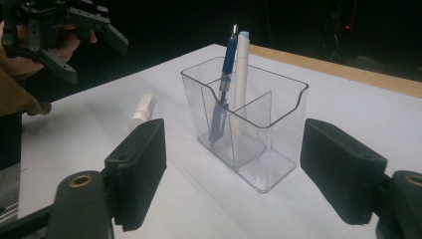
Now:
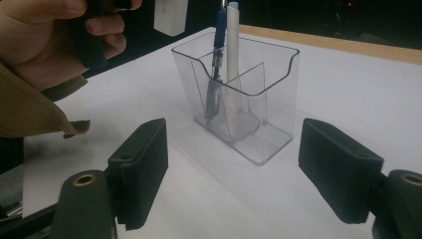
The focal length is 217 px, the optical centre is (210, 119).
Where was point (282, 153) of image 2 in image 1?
[285, 181]
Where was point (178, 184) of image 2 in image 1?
[180, 208]
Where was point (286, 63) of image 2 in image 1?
[295, 96]
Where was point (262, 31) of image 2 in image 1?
[264, 51]
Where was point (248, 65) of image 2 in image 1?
[255, 91]
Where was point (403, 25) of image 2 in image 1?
[397, 50]
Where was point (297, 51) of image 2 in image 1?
[306, 85]
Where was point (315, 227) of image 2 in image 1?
out of view
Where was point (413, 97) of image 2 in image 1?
[412, 130]
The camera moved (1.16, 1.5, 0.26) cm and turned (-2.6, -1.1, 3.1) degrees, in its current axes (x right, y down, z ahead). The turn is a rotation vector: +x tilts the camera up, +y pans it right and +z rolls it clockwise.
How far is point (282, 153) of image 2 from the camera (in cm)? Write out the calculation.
In image 1: (285, 181)
Lens distortion: small
Without the rotation = (285, 181) rotated by (2.6, 1.1, -3.1) degrees = (292, 167)
Shift in y = 167 - 153 = 14 px
Pixels from centre = 167 - 119 = 48 px
Depth = (focal length * move down - pixels from centre * move ahead) / shift = (217 * 1.5 - 48 * 0.26) / 14 = (325.5 - 12.48) / 14 = 313.02 / 14 = 22.4 cm
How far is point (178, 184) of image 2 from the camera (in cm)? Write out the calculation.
In image 1: (180, 208)
Lens distortion: small
Without the rotation = (180, 208) rotated by (2.6, 1.1, -3.1) degrees = (189, 198)
Shift in y = 198 - 184 = 14 px
Pixels from centre = 198 - 119 = 79 px
Depth = (focal length * move down - pixels from centre * move ahead) / shift = (217 * 1.5 - 79 * 0.26) / 14 = (325.5 - 20.54) / 14 = 304.96 / 14 = 21.8 cm
